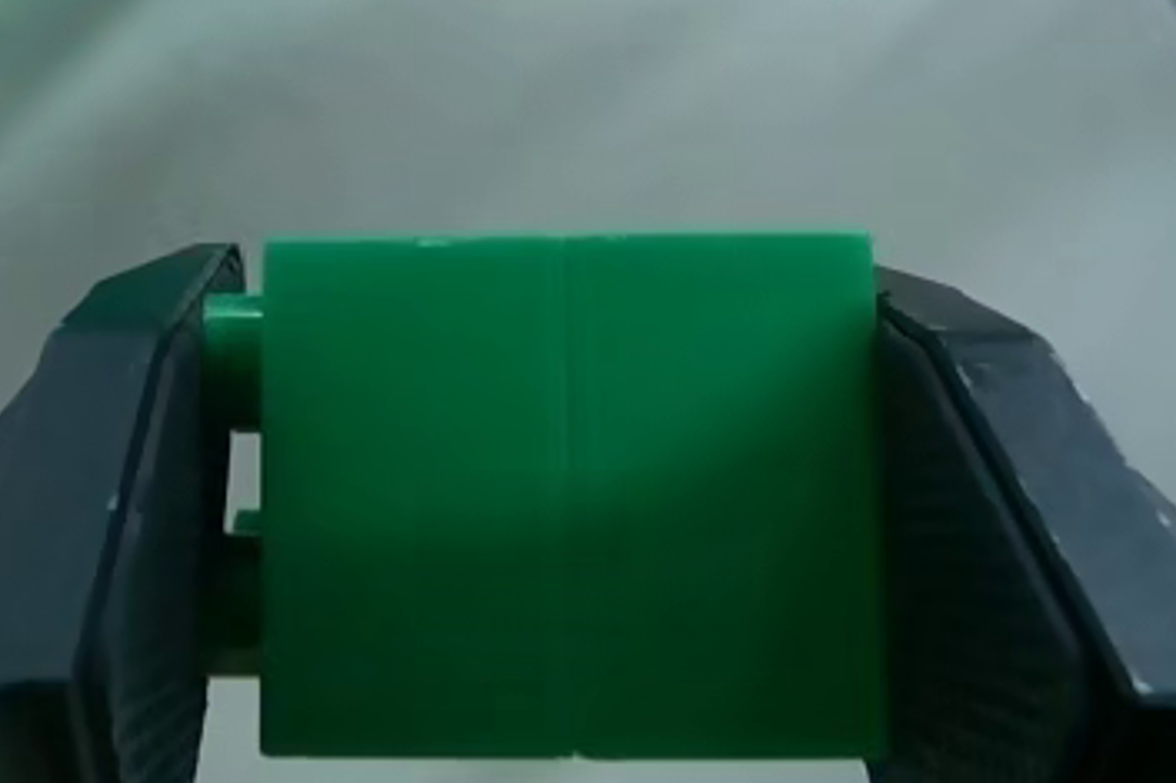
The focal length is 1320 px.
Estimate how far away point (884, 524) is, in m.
0.082
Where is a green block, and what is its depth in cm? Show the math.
Position in the image: (571, 484)
Edges: (264, 503), (877, 495)
Apparent size = sqrt((877 - 264)^2 + (503 - 495)^2) = 613 px
Actual size ≈ 3.9 cm
Distance from the camera = focal length * actual size / apparent size = 1320 * 3.9 / 613 = 8.4 cm
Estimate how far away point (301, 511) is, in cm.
8.4
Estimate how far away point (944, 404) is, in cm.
7.5
